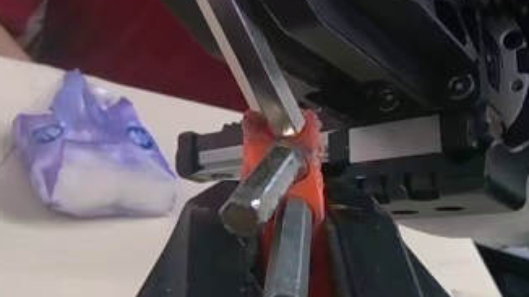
Input: Looking at the picture, what's the actual width of the purple packet, in centimeters? Reply in plain English.
Output: Edge to edge, the purple packet spans 8.8 centimetres.
